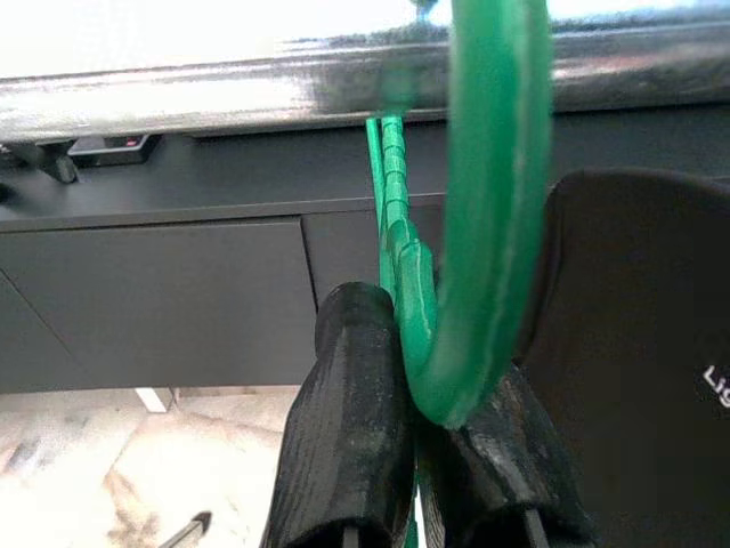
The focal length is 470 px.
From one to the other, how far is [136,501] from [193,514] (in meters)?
0.12

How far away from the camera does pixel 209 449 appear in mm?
933

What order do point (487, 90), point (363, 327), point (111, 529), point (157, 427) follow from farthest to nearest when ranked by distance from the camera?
point (157, 427) > point (111, 529) > point (363, 327) > point (487, 90)

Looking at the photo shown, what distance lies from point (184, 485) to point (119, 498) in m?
0.12

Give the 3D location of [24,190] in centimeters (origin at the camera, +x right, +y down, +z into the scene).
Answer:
(-42.3, -10.3, 56.8)

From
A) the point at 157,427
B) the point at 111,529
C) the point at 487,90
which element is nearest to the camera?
the point at 487,90

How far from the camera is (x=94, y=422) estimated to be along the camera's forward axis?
99.1cm

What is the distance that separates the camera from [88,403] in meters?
1.03

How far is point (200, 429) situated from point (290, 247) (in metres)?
0.61

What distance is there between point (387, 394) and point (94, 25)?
8.9cm

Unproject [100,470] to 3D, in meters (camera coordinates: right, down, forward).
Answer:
(-0.529, 0.390, 0.913)

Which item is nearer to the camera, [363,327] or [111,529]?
[363,327]

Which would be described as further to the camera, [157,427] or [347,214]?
[157,427]

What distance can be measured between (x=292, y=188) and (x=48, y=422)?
0.87 m

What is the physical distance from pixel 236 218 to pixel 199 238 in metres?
0.05

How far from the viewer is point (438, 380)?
0.194 feet

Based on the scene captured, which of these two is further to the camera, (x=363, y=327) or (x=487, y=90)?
(x=363, y=327)

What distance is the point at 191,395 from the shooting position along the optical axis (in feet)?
3.37

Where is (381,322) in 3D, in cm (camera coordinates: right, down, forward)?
(0.2, 0.8, 7.5)

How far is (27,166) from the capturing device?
1.997ft

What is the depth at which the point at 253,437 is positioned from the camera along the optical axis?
946mm

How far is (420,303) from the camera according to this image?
7.0 cm

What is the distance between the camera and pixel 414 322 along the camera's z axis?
67 millimetres
